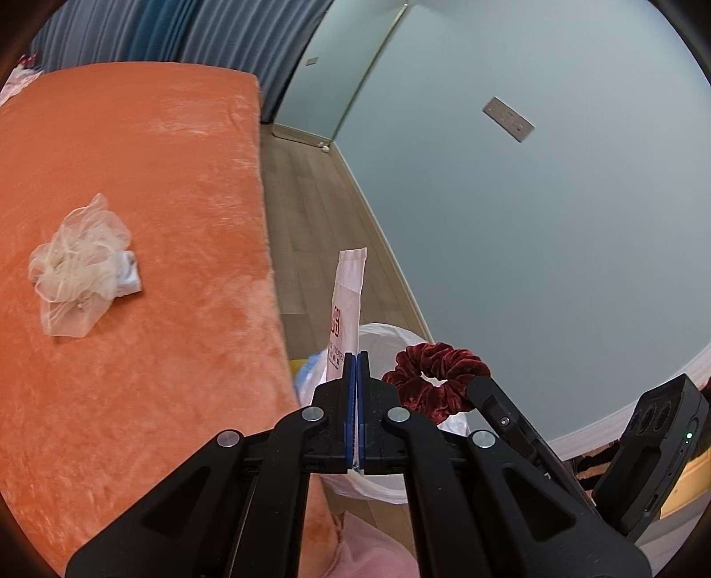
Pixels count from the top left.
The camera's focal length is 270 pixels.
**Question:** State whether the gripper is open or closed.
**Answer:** The gripper is closed on a slim packet.

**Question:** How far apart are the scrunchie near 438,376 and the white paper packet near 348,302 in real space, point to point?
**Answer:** 100 millimetres

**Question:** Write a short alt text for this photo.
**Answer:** A black gripper holds a slim printed packet above a lined bin in a bedroom.

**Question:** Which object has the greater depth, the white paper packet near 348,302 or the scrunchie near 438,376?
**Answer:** The scrunchie

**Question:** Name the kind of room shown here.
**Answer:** A bedroom

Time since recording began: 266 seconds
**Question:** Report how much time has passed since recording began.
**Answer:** 266 seconds have passed since recording began.

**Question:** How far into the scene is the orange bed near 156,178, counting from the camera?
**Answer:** 373 millimetres

